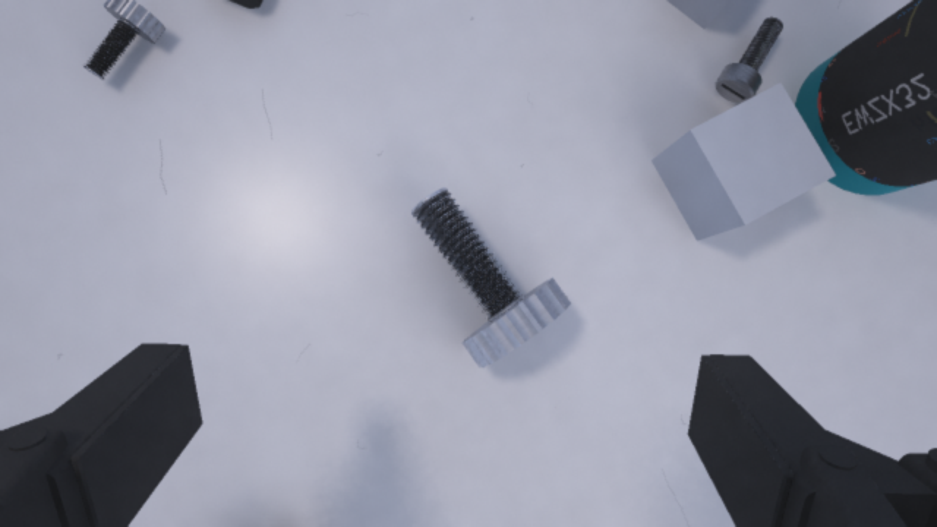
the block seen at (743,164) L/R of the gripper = right
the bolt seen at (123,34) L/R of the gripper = left
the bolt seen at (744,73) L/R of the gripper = right
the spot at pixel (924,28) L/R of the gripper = right
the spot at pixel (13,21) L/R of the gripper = left
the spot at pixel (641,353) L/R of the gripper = right
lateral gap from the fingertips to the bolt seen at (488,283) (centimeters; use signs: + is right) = 1
